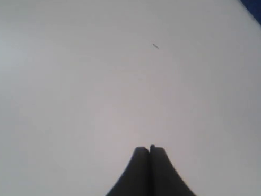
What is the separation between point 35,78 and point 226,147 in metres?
0.18

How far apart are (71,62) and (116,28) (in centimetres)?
5.0

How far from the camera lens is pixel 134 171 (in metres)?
0.09

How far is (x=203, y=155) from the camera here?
20.1 cm

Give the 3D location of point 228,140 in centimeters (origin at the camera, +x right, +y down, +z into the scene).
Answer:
(7.5, 3.2, 19.6)

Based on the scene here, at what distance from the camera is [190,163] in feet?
0.67

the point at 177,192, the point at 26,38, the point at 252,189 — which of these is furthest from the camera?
the point at 26,38

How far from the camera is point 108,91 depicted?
224 mm

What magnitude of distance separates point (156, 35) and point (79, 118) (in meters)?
0.10

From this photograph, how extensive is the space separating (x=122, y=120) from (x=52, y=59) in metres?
0.08

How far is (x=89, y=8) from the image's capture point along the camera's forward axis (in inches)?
9.06

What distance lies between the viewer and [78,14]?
23.3 centimetres

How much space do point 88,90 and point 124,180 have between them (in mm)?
150

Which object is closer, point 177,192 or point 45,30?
point 177,192

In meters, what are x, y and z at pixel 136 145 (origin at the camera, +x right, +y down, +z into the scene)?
(0.005, 0.040, 0.217)

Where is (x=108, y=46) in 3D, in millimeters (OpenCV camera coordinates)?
(-19, -44, 224)

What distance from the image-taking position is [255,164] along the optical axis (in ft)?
0.62

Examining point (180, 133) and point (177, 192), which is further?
point (180, 133)

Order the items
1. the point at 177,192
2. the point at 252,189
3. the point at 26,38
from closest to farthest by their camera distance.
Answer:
the point at 177,192 → the point at 252,189 → the point at 26,38

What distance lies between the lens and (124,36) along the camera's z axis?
220mm

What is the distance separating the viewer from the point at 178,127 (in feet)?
0.68

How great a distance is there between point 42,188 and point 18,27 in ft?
0.49

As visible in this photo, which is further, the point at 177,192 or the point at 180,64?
the point at 180,64
